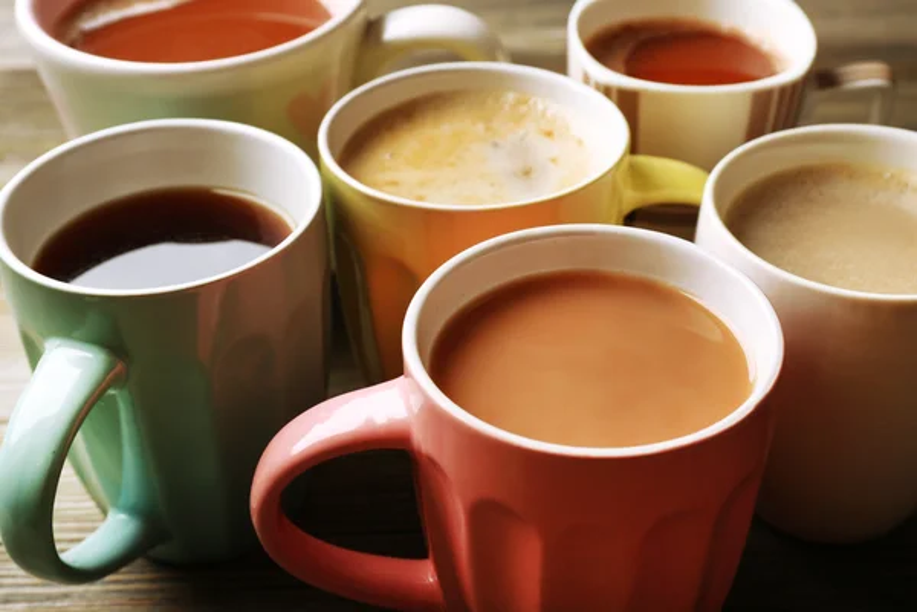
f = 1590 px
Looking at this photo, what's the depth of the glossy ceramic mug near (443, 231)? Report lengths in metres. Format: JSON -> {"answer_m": 0.427}
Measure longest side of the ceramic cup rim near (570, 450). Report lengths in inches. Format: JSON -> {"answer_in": 3.5}
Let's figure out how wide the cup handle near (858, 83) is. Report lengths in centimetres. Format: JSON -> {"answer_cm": 2.7}
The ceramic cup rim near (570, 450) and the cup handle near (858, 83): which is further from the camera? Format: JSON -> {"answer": "cup handle"}
